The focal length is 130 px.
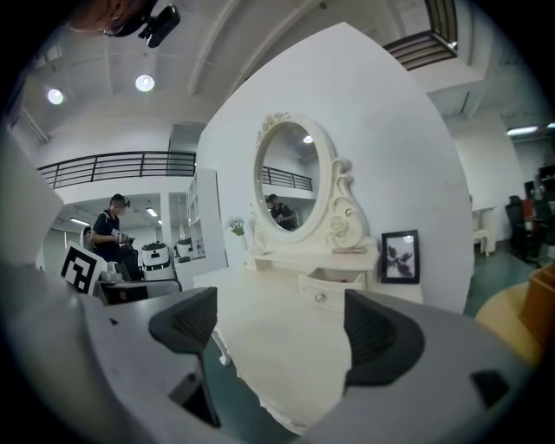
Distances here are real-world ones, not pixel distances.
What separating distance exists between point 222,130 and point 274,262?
178.4 cm

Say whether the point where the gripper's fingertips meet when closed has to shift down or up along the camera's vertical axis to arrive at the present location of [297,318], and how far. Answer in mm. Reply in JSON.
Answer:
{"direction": "down", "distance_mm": 163}

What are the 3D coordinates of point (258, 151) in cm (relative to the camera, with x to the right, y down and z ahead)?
(-11.8, -45.4, 74.3)

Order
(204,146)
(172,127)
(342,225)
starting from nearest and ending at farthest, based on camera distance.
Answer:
(342,225), (204,146), (172,127)

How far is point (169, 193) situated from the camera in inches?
114.73

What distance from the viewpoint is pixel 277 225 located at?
727 millimetres

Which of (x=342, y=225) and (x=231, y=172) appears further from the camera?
(x=231, y=172)

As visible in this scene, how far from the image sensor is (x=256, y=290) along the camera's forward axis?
457 mm

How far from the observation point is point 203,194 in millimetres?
1480

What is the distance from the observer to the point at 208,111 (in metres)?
3.39

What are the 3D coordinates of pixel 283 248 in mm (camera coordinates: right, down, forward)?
(27, 125, 669)

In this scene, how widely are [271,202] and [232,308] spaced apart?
1.891ft

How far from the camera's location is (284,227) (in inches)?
26.82

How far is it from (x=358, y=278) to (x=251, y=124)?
120.1 centimetres

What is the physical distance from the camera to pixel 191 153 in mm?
3477

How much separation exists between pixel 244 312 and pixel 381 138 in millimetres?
684

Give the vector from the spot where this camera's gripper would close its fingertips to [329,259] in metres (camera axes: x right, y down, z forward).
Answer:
(0.169, 0.057, 0.277)

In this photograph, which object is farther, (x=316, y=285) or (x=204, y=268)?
(x=204, y=268)

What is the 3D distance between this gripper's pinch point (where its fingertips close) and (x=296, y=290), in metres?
0.34

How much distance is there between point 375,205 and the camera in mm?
370

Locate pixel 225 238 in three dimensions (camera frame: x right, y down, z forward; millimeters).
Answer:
(-645, 166, 1521)

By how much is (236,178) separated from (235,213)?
12.99 inches

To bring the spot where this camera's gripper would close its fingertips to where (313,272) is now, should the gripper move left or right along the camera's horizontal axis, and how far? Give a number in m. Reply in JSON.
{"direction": "right", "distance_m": 0.112}

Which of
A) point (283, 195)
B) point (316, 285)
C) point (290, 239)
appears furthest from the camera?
point (283, 195)

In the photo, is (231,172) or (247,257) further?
(231,172)

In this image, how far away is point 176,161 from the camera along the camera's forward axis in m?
3.19

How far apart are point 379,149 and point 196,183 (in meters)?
1.91
